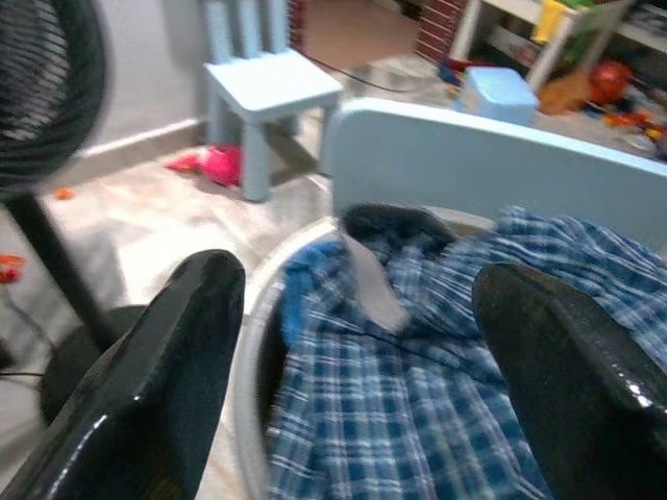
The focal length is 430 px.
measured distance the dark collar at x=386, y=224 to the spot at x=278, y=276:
95 millimeters
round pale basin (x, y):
x=250, y=344
